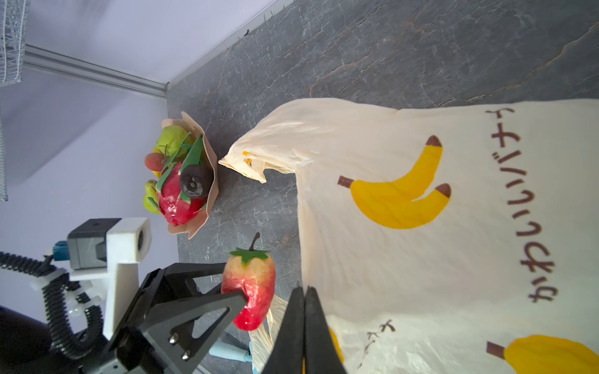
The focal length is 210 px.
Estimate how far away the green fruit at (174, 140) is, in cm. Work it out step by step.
Physical span ~ 6.4 cm
Opposite edges: (166, 156), (182, 127)
Span in the image = sqrt((182 - 166)**2 + (156 - 127)**2) = 33 px
Depth = focal length * physical span / span in the image = 210 * 6.4 / 33 = 40.7 cm
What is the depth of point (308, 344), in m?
0.063
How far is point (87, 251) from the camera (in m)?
0.161
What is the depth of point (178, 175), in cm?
41.6
